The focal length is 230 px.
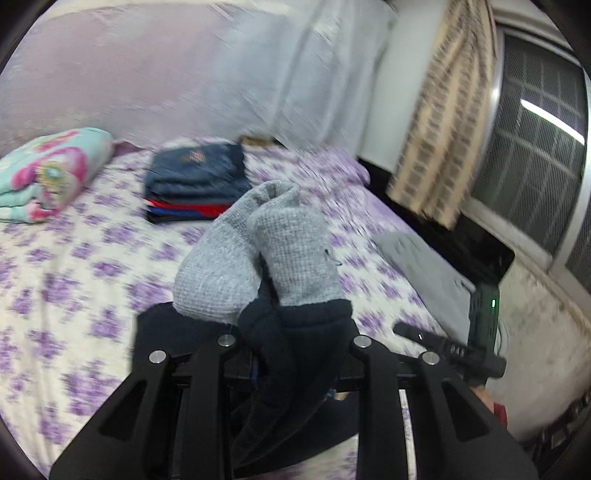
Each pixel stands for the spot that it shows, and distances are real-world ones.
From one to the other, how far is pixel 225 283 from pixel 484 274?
3.471 feet

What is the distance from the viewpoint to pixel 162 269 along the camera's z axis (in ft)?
0.966

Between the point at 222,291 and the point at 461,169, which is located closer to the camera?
the point at 222,291

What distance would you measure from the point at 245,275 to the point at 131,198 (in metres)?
0.506

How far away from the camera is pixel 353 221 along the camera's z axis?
666 mm

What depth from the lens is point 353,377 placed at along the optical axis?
62 mm

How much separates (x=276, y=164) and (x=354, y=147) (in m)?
0.430

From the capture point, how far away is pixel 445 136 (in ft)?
1.839

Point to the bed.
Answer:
(74,277)

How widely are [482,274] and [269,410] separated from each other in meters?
1.034

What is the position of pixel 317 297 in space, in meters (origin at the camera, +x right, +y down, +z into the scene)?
(0.009, 0.021, 0.086)

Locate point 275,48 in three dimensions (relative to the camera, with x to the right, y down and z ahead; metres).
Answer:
(-0.060, -0.672, 0.568)

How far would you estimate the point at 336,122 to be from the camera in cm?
85.8

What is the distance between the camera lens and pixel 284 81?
64.6 centimetres

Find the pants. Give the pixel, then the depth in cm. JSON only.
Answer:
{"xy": [296, 332], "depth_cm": 8.0}

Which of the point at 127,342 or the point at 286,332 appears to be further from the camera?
the point at 127,342

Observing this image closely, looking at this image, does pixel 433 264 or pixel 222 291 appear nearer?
pixel 222 291

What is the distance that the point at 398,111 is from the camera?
2.696 ft

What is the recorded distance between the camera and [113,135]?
0.517m
